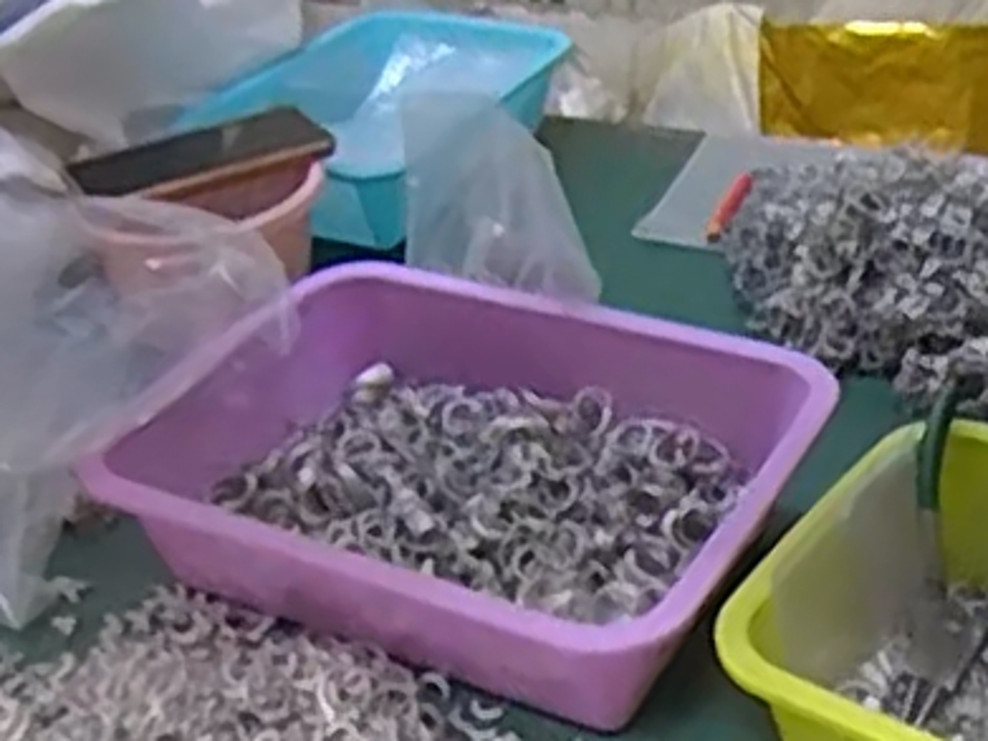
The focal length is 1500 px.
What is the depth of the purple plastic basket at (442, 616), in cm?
71.2
